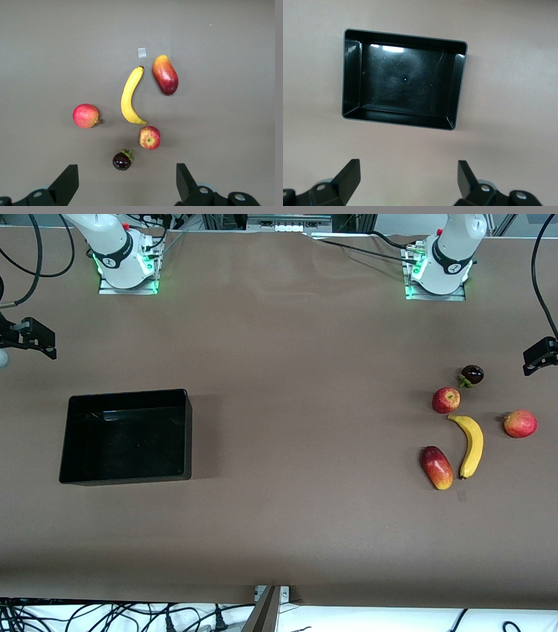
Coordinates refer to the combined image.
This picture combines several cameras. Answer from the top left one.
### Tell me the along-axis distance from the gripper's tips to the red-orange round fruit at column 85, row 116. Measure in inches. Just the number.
13.0

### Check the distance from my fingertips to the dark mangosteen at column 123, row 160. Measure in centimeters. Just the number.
38.9

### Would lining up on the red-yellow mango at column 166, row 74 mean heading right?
yes

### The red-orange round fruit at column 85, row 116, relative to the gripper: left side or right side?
left

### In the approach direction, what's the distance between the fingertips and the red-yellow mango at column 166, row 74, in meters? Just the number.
0.332

